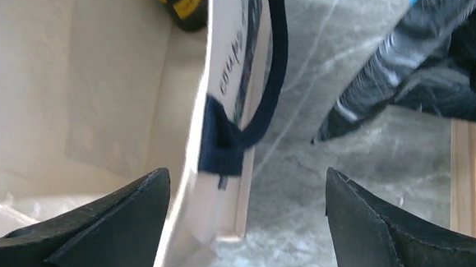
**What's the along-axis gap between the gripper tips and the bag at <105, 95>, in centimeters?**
16 centimeters.

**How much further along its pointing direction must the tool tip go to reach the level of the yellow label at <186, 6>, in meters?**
0.29 meters.

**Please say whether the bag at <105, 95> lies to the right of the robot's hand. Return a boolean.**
False

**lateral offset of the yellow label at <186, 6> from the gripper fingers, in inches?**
Left by 3 inches.

